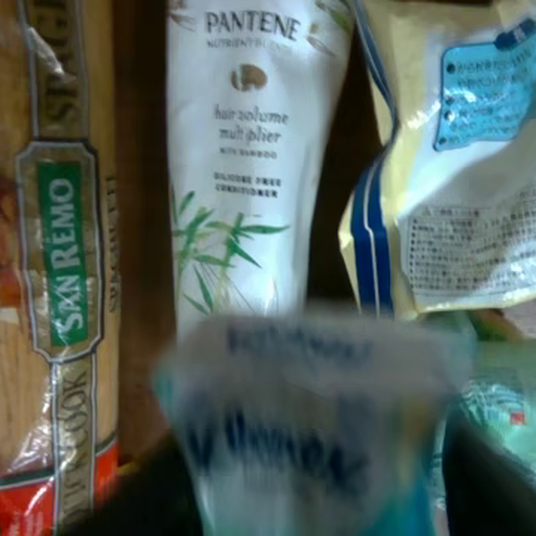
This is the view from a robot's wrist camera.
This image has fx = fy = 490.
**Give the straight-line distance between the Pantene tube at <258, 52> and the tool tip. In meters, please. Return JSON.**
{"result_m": 0.12}

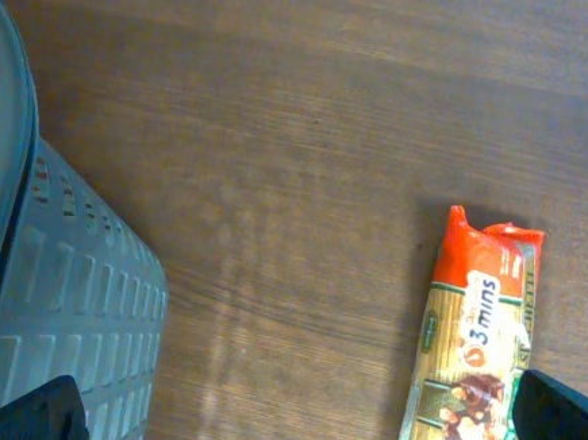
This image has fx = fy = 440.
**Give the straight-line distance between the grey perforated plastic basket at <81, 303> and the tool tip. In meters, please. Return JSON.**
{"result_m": 0.15}

